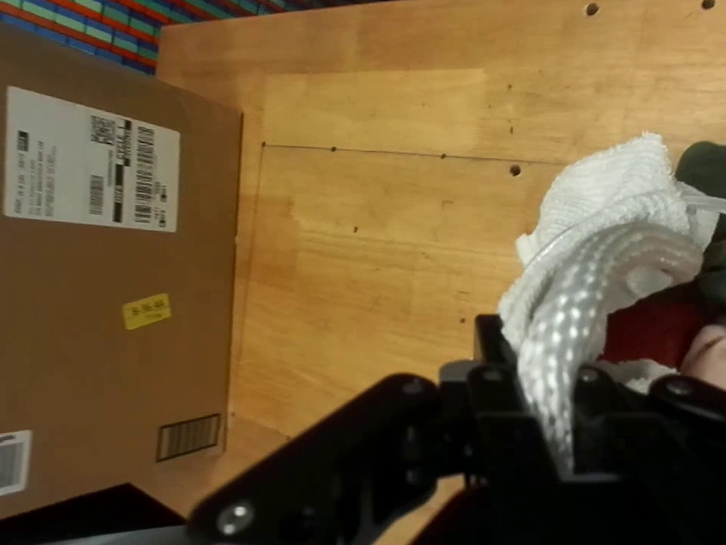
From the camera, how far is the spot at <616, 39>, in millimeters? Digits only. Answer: 401
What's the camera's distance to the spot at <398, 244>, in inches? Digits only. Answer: 20.3
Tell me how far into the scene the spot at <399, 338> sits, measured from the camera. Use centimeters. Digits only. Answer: 51.1
